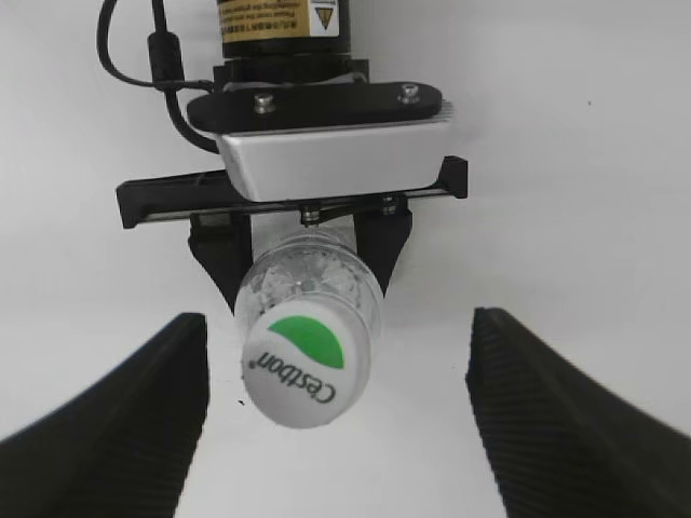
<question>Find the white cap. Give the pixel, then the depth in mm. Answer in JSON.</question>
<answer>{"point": [308, 366], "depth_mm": 137}</answer>
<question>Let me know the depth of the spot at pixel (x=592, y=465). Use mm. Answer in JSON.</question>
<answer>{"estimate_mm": 69}</answer>
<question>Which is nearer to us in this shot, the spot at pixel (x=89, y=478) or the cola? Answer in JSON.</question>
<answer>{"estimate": null}</answer>
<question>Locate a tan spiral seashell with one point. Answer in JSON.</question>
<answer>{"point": null}</answer>
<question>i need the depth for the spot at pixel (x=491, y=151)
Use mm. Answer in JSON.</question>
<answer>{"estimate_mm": 327}</answer>
